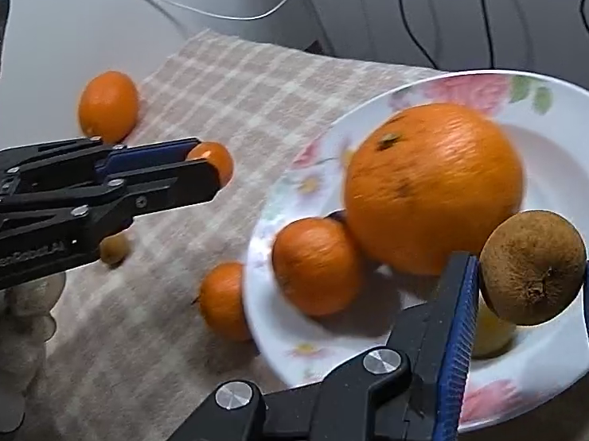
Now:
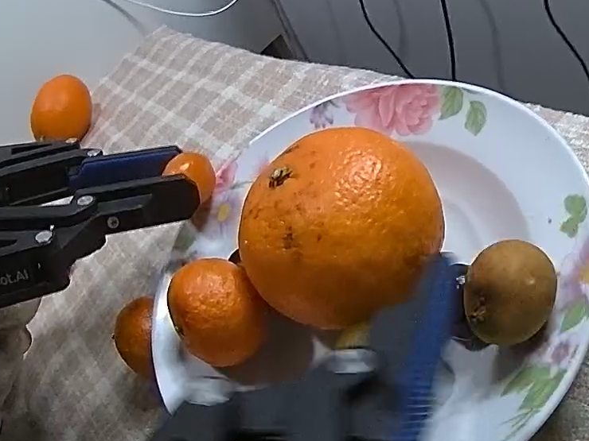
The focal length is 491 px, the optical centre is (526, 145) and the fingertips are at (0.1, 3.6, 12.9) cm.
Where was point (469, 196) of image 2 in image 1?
[537, 165]
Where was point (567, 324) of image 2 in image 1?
out of view
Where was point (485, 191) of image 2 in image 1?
[551, 160]
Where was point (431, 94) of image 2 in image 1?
[501, 82]
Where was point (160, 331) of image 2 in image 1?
[254, 288]
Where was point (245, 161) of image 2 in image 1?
[329, 140]
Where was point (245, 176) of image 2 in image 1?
[330, 152]
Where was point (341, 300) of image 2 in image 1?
[448, 242]
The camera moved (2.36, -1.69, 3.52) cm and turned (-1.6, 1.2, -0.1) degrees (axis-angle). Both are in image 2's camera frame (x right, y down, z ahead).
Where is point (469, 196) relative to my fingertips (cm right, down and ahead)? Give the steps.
In image 1: (537, 165)
Lens distortion: small
With the camera's turn undone = (537, 165) rotated by (1.6, -1.2, 0.1) degrees = (527, 151)
Shift in x = 527 − 469 = 58 px
Pixels from centre = 527 − 526 = 1 px
Depth = (focal length × move right − pixels from centre × move ahead) ÷ shift = (491 × 2.36 − 1 × 3.52) ÷ 58 = (1158.76 − 3.52) ÷ 58 = 1155.24 ÷ 58 = 19.9 cm
Right of the camera = (x − centre x) × depth ÷ focal length = (469 − 526) × 19.9 ÷ 491 = -2.3 cm
Down from the camera = (y − centre y) × depth ÷ focal length = (196 − 145) × 19.9 ÷ 491 = 2.1 cm
Offset = (right, down, depth) − fingertips = (-2.3, 2.1, 19.9) − (0.1, 3.6, 12.9) = (-2.4, -1.5, 7.0) cm
Between the fingers? no
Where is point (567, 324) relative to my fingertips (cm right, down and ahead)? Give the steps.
In image 1: out of view, so can't triangulate
Depth ≈ 13.2 cm
Right of the camera ≈ 1.2 cm
Down from the camera ≈ 5.1 cm
Offset = (right, down, depth) − fingertips = (1.2, 5.1, 13.2) − (0.1, 3.6, 12.9) = (1.1, 1.5, 0.3) cm
Between the fingers? maybe
